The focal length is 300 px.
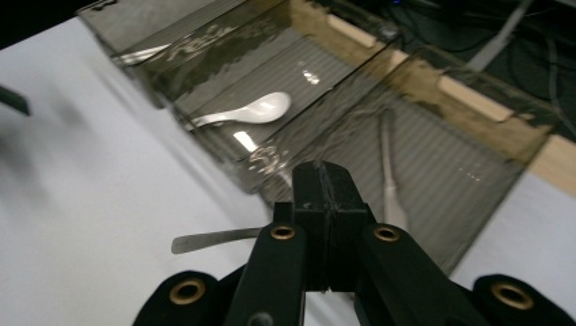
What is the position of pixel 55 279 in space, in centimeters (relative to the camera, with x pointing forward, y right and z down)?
(29.2, -23.2, 11.6)

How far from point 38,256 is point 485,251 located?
1.492 ft

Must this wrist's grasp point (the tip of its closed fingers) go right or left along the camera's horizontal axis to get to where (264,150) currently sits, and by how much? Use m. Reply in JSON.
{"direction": "left", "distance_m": 0.031}

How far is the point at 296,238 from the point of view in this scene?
70 mm

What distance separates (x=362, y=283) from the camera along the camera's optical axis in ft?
0.24

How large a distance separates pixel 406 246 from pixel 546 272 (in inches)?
12.30

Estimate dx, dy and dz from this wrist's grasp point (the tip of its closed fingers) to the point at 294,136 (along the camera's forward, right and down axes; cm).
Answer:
(19.6, -0.2, -3.4)

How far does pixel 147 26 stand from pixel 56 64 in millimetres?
150

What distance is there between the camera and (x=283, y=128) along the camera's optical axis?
0.924 ft

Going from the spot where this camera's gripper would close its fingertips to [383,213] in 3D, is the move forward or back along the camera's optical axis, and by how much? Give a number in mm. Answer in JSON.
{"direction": "forward", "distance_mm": 199}

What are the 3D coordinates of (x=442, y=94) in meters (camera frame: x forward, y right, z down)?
(0.359, 0.189, -0.084)

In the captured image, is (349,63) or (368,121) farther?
(349,63)

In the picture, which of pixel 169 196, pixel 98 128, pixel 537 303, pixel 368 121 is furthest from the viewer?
pixel 98 128

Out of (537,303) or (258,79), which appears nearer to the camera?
(537,303)

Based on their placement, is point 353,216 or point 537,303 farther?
point 353,216

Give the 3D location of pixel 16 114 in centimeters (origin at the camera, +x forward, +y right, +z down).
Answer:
(40.6, -37.4, -6.7)

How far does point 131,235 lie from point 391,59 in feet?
1.22

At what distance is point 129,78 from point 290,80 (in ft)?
0.77

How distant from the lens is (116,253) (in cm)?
30.2

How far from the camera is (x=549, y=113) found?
0.943 feet

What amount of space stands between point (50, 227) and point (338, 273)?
1.198 feet

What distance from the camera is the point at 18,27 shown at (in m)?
0.51

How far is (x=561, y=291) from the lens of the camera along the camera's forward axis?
0.878ft

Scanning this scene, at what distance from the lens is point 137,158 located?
360 millimetres

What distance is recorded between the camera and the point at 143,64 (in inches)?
13.33

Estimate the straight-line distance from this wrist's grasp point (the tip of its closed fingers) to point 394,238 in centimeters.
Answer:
4.6

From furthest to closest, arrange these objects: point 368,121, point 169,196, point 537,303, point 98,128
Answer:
point 98,128
point 368,121
point 169,196
point 537,303
